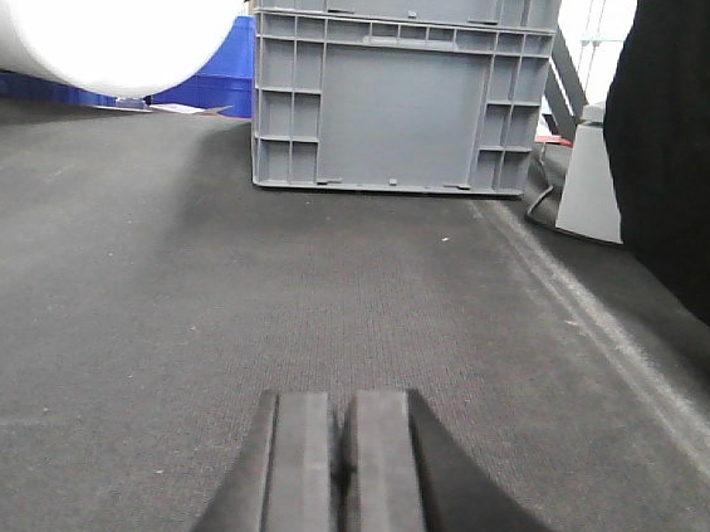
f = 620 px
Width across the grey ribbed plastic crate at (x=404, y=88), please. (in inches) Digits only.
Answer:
8.6
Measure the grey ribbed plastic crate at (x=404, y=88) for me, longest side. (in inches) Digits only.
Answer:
15.0
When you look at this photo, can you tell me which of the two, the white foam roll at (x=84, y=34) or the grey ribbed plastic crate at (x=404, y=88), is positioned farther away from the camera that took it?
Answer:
white foam roll
